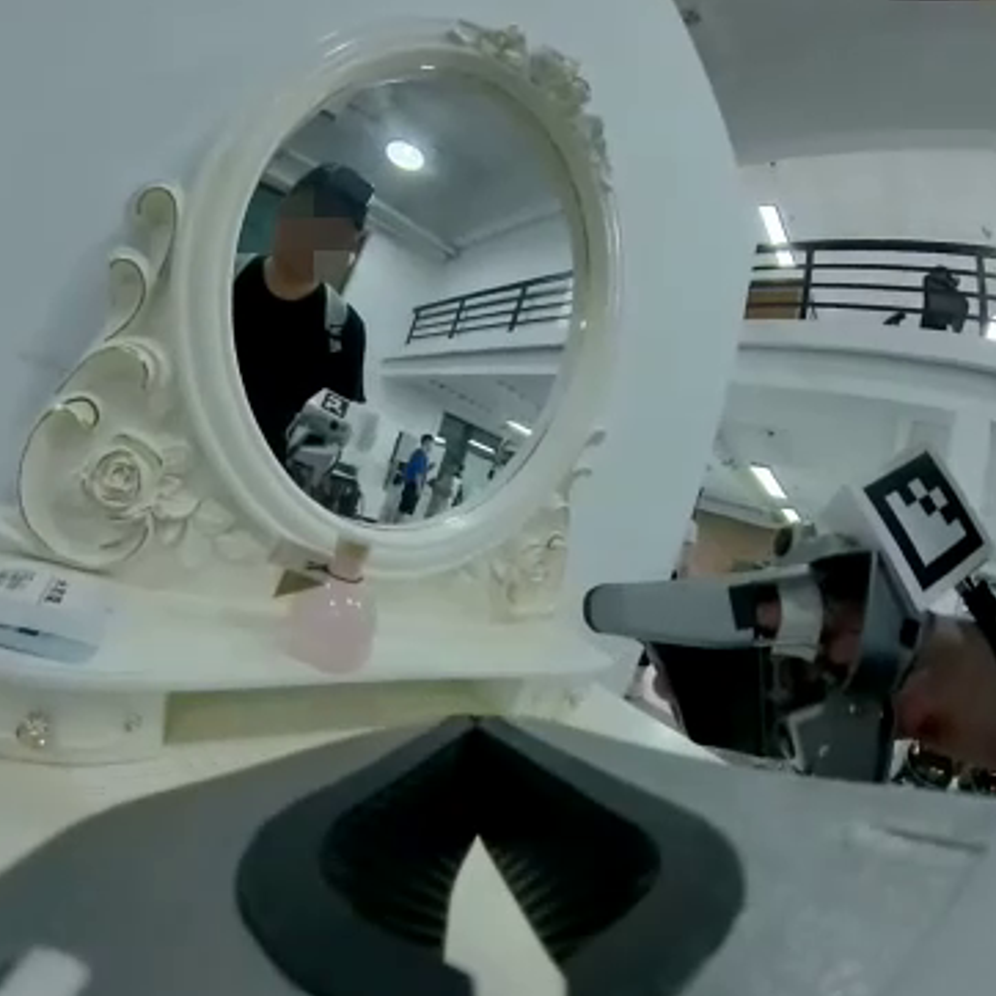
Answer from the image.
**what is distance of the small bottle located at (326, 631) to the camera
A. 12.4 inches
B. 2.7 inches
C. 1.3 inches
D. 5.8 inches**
A.

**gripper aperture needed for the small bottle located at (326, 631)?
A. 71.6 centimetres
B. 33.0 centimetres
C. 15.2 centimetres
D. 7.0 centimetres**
D.

